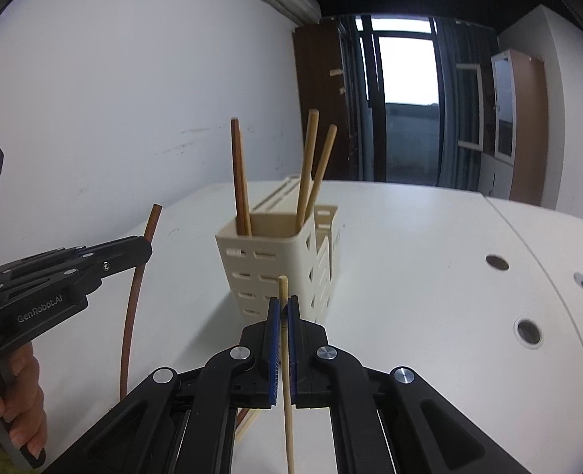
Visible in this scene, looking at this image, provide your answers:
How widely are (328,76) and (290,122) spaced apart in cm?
56.5

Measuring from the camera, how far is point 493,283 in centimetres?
31.5

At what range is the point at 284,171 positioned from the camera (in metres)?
1.925

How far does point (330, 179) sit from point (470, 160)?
1752 mm

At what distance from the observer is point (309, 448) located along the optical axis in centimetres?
16.3

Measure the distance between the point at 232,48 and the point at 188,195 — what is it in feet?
3.103

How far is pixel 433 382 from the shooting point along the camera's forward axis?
0.659 feet

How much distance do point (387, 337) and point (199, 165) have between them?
1087mm

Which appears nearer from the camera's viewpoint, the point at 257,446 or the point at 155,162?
the point at 257,446

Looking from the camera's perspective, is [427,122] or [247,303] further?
[427,122]

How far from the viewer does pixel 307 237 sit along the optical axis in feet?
0.662

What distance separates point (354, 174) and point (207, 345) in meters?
2.386

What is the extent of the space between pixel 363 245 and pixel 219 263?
288 millimetres

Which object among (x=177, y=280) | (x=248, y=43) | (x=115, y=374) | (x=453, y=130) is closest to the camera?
(x=115, y=374)

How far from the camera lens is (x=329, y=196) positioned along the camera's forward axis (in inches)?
29.62

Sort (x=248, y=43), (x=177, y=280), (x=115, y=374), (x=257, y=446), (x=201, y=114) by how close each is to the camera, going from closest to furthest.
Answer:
(x=257, y=446)
(x=115, y=374)
(x=177, y=280)
(x=201, y=114)
(x=248, y=43)

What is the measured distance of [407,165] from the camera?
2.829 meters

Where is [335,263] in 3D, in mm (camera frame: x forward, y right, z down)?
(347, 63, 37)

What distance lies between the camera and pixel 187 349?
284mm

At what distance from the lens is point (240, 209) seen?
0.739 feet

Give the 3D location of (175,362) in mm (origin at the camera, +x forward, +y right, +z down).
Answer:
(263, -150, 161)

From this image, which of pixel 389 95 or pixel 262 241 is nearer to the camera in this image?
pixel 262 241

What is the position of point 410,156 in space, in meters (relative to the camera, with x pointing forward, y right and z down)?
(2.762, 1.515, -1.033)
